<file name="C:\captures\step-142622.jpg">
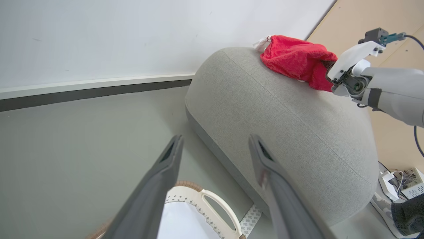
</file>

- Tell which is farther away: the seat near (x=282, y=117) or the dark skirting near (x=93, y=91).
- the dark skirting
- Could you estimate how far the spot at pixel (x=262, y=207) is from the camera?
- 48.5 cm
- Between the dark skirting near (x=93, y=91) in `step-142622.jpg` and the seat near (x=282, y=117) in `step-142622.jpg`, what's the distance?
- 58.7 cm
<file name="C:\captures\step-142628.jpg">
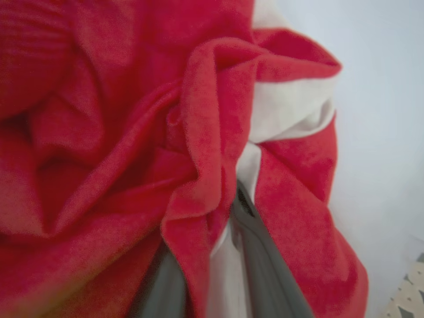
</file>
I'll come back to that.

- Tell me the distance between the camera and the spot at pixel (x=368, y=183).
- 22.5 cm
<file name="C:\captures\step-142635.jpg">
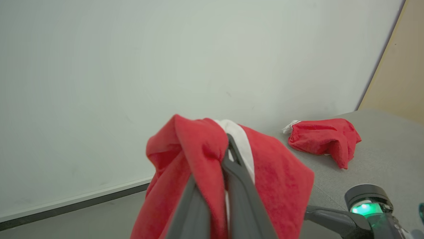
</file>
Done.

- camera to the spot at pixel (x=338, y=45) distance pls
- 104.6 cm
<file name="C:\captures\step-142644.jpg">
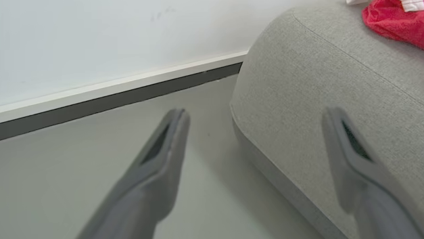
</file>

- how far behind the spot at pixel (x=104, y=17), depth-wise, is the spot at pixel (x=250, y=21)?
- 23.7 cm
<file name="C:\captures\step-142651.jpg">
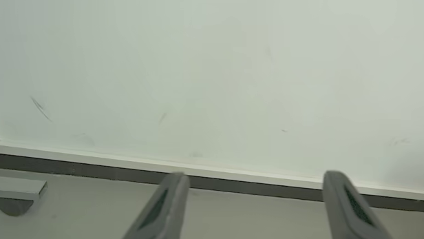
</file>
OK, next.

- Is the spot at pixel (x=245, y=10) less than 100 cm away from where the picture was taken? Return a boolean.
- true
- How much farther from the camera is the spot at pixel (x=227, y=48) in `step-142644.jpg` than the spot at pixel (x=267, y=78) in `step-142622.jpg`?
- 40.5 cm
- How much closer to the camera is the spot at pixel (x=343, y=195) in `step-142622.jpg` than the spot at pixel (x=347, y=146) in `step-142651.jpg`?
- 45.5 cm
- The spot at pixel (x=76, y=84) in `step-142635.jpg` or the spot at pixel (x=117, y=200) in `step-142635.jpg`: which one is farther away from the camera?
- the spot at pixel (x=117, y=200) in `step-142635.jpg`
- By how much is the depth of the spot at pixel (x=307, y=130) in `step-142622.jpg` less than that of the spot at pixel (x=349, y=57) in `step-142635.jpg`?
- 80.8 cm
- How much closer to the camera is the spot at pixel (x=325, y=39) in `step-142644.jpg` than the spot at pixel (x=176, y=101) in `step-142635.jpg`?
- 25.8 cm
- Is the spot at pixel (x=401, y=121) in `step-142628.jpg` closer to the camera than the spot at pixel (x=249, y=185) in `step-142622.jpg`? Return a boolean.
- true
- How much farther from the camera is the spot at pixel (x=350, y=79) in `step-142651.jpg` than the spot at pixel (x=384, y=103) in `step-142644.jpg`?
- 32.4 cm
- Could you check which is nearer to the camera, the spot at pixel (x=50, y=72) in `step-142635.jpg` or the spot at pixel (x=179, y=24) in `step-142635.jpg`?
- the spot at pixel (x=50, y=72) in `step-142635.jpg`
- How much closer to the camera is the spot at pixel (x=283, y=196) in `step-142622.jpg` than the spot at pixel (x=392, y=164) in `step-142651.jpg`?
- 74.6 cm
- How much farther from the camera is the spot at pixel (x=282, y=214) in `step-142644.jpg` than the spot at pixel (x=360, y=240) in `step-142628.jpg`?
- 37.2 cm
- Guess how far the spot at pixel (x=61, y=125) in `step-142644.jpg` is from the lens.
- 64.9 cm
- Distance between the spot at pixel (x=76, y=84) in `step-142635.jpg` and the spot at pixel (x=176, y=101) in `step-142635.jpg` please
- 32.1 cm
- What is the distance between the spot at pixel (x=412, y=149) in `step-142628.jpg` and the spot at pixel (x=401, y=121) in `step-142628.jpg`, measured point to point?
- 3.7 cm
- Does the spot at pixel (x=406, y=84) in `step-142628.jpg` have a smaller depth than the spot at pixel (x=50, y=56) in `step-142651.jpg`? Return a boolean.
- true
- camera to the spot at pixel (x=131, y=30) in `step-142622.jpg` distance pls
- 47.1 cm
